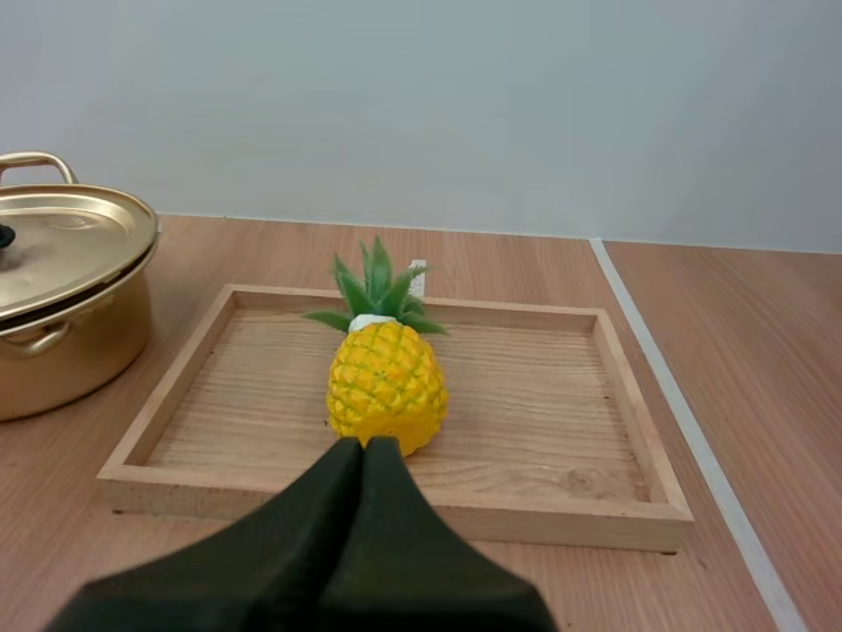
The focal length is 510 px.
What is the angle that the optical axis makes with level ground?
36 deg.

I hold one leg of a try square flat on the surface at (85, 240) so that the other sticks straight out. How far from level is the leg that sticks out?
82 deg.

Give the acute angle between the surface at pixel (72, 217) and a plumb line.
85 deg.

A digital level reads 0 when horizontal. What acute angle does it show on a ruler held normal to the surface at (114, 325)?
13 deg.

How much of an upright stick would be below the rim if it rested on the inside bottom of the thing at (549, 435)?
1.6 centimeters.

